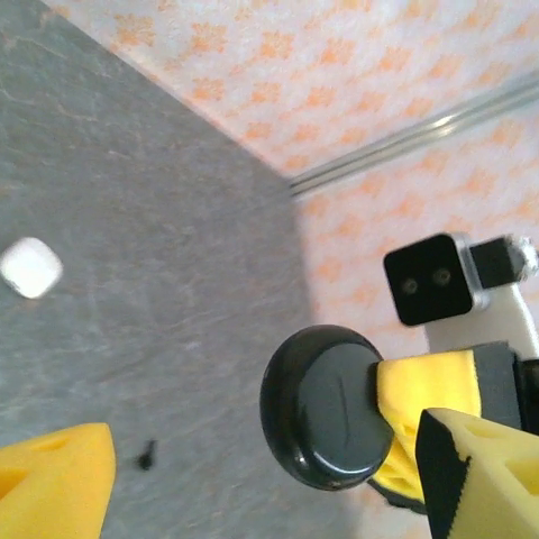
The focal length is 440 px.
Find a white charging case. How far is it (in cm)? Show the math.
Location: (29, 267)
Endpoints: (10, 247), (50, 288)
Size in pixels = √((50 − 10)² + (288 − 247)²) = 57 px
Real size ≈ 4.6 cm
Distance from the camera = focal length × real size / size in pixels = 440 × 4.6 / 57 = 35.5 cm
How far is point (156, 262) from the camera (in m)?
0.523
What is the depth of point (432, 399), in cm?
13.7
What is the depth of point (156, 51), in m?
0.587
